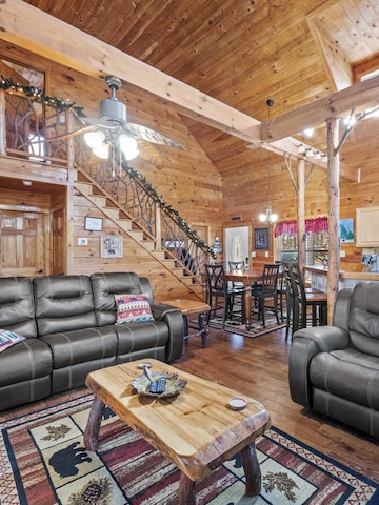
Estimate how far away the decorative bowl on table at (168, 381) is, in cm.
180.7
